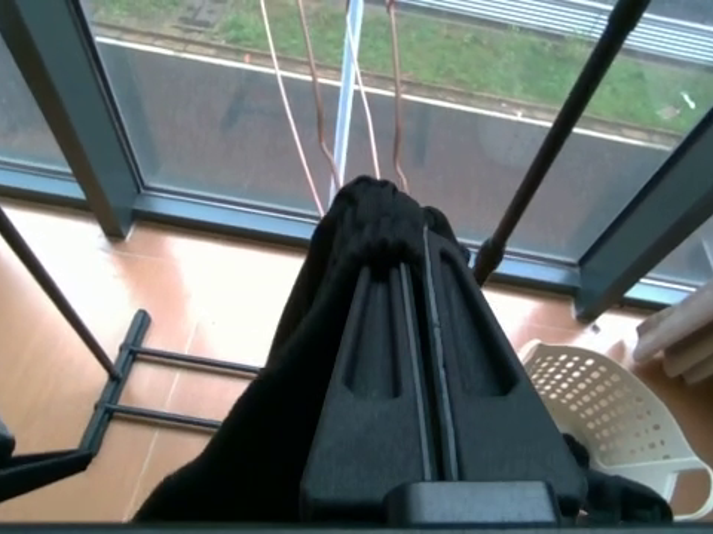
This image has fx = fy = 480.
The distance between the lens and the spot at (296, 39) is 104.7 centimetres.
The 3D distance between the spot at (482, 33) and the spot at (424, 25) comes to 11.9 centimetres.
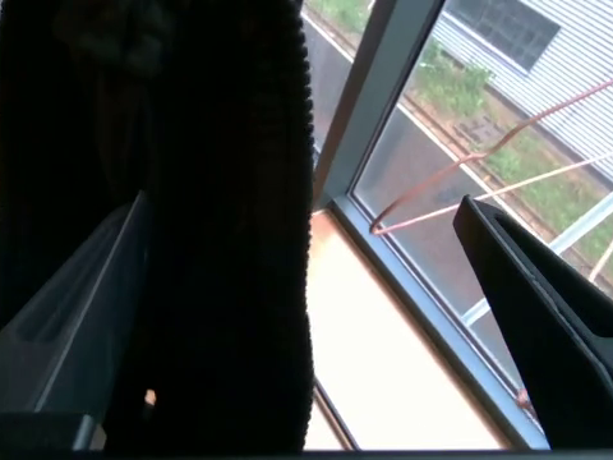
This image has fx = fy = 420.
The distance between the lens and the spot at (359, 349) is 130.1 centimetres.
The 3D distance between the spot at (411, 440) and the spot at (364, 391) comes to 17.5 centimetres.
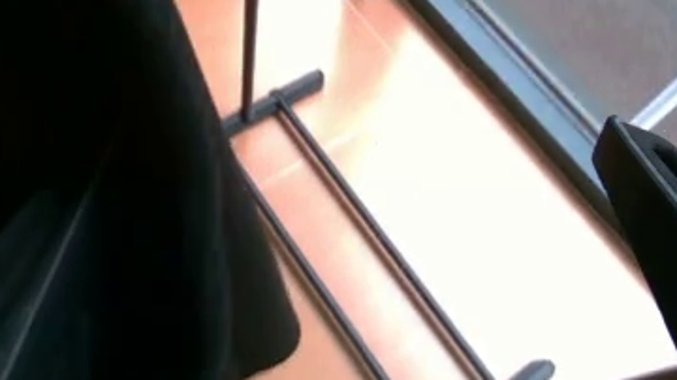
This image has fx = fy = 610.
The distance between the lens and the spot at (604, 294) is 118.6 centimetres.
The 3D distance between the spot at (427, 239) and the spot at (604, 294) comes to 35.2 centimetres.
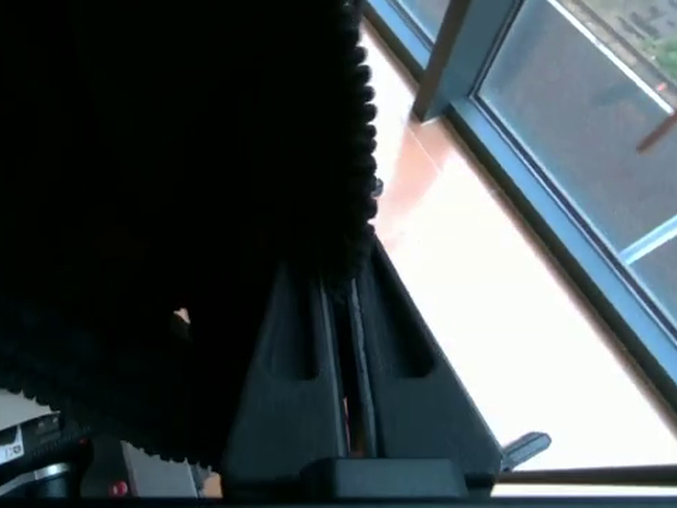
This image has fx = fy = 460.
The distance between the lens and the spot at (660, 50) is 92.5 centimetres.
The 3D distance between the spot at (545, 280) and the spot at (531, 57) comes to 56.5 centimetres.
